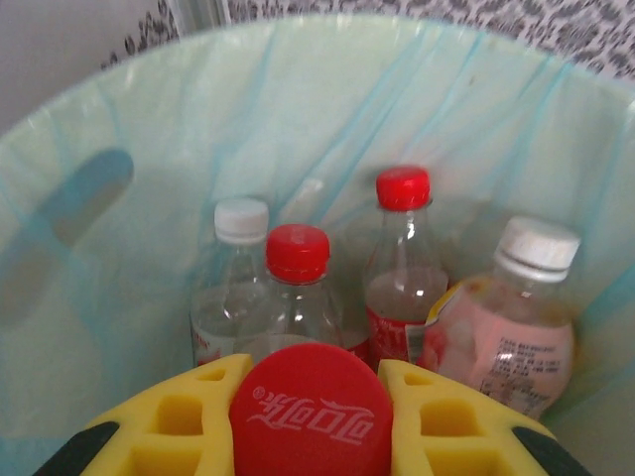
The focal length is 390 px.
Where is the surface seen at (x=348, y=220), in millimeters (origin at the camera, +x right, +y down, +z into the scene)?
(25, -14, 263)

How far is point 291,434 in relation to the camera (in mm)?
66

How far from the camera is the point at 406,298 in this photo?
0.231 m

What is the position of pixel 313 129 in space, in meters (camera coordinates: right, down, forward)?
(0.001, -0.061, 0.212)

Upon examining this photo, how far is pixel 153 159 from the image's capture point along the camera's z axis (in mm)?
185

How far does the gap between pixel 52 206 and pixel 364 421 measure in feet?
0.496

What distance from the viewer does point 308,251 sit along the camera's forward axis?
0.194m

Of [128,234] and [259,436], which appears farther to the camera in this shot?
[128,234]

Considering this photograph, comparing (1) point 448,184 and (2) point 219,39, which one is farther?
(1) point 448,184

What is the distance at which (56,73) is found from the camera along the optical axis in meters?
0.233

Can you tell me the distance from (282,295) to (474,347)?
97 millimetres

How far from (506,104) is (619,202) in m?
0.063

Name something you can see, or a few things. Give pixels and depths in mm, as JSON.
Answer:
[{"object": "red-capped cola bottle", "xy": [311, 406], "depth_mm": 71}, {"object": "open bin", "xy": [298, 98], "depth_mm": 198}]

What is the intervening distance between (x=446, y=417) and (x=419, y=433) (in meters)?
0.012

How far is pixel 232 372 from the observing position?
8.4 cm

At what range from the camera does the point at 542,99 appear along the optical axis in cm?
16.7

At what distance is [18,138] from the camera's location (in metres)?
0.140

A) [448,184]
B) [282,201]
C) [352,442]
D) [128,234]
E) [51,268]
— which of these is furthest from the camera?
[282,201]
